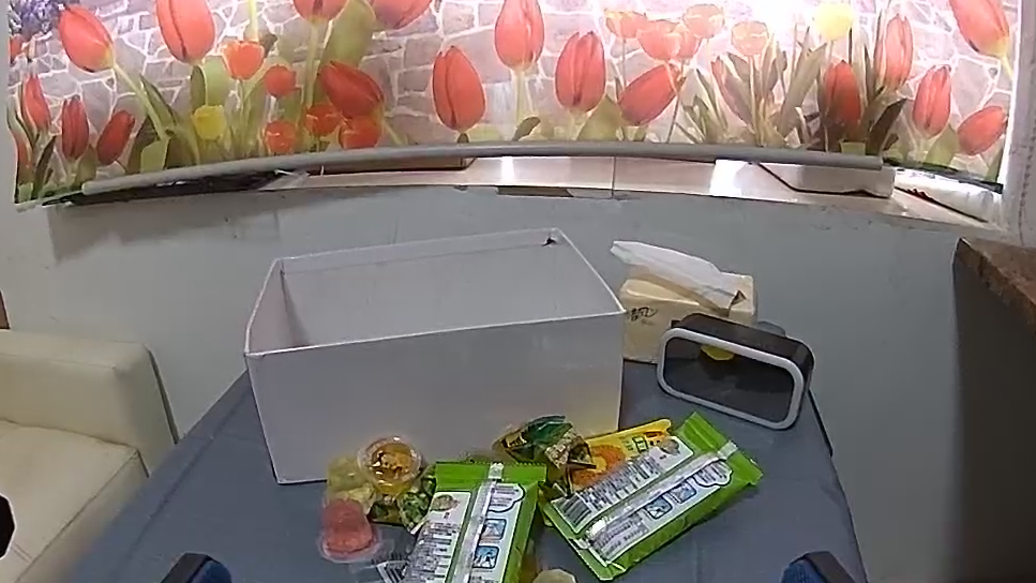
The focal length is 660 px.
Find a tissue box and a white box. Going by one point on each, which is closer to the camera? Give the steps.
Tissue box: at (651, 303), depth ≈ 62.0 cm
White box: at (437, 342), depth ≈ 47.4 cm
Compare the depths: 47.4 < 62.0
Closer: white box
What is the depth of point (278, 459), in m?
0.498
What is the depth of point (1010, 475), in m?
0.834
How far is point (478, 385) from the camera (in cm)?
49.8
